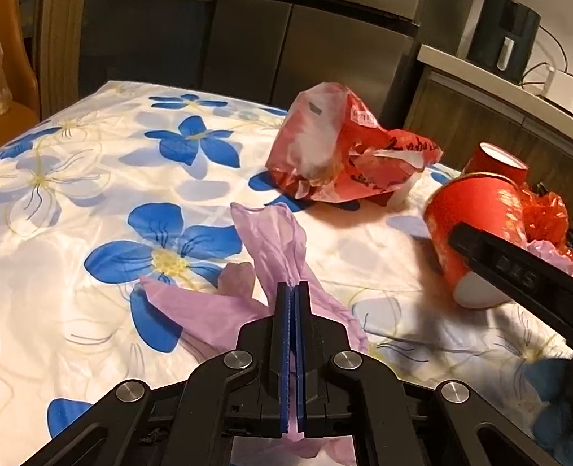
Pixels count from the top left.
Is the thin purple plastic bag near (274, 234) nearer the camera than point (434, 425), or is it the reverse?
point (434, 425)

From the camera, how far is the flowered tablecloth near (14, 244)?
15.3 cm

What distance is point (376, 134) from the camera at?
22.9 cm

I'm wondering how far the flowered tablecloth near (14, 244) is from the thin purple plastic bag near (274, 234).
15.3 cm

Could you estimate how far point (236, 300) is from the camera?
15.3 cm

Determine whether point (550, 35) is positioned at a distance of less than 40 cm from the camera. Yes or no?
no

